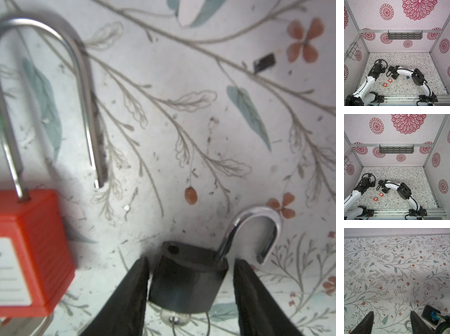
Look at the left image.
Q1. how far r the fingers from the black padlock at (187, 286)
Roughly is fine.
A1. 1 cm

